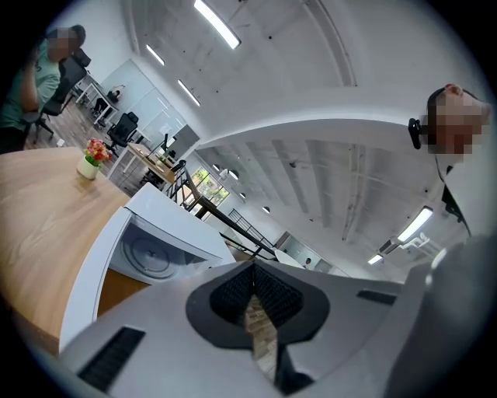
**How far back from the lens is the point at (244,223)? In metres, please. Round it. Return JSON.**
{"estimate_m": 6.1}

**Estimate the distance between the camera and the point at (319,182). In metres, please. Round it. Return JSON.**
{"estimate_m": 3.2}

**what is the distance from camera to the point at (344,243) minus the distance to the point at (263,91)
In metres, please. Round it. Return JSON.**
{"estimate_m": 2.6}

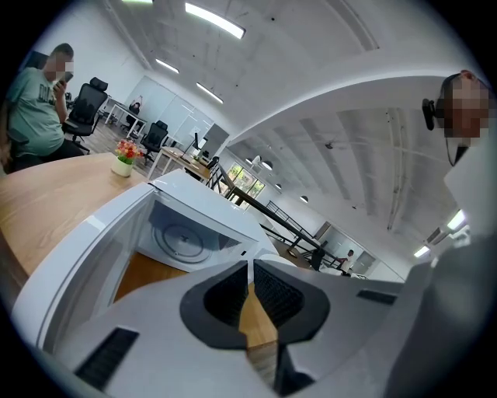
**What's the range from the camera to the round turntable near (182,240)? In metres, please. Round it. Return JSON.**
{"estimate_m": 0.4}

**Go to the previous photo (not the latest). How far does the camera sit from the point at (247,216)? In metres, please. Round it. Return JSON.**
{"estimate_m": 6.2}

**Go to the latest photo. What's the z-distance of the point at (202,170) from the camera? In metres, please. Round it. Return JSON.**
{"estimate_m": 2.1}

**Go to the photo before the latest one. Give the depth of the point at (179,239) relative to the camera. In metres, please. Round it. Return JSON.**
{"estimate_m": 0.3}

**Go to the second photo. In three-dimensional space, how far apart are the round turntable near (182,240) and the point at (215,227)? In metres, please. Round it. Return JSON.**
{"estimate_m": 0.2}

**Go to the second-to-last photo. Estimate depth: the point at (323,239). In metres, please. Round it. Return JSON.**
{"estimate_m": 5.2}

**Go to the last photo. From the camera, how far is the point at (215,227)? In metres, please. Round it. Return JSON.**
{"estimate_m": 0.3}

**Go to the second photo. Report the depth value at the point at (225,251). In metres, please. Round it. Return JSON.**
{"estimate_m": 0.4}

